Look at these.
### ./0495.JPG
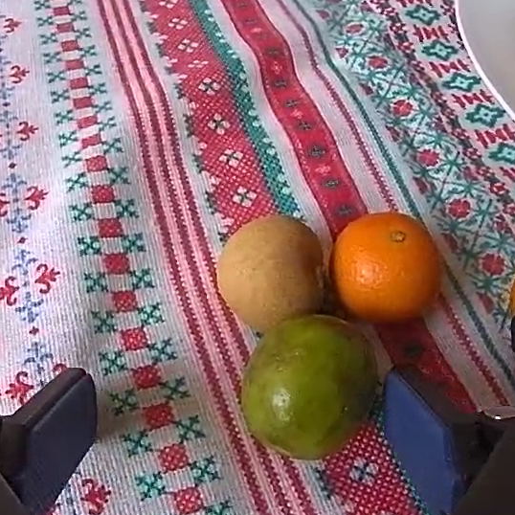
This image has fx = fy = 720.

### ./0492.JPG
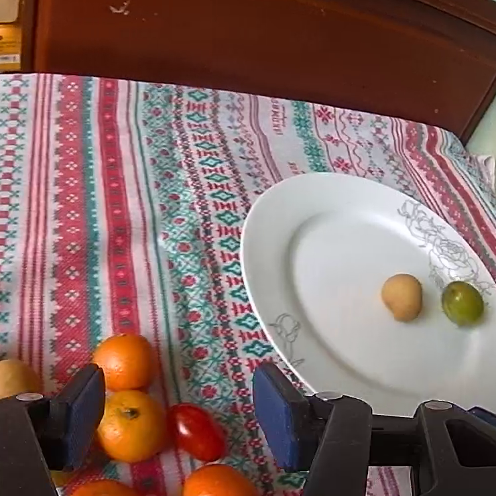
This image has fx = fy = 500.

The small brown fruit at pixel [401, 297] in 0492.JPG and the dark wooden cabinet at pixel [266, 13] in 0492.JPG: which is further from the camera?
The dark wooden cabinet
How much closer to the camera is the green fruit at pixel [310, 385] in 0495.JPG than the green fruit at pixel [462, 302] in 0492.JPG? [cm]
14.3 cm
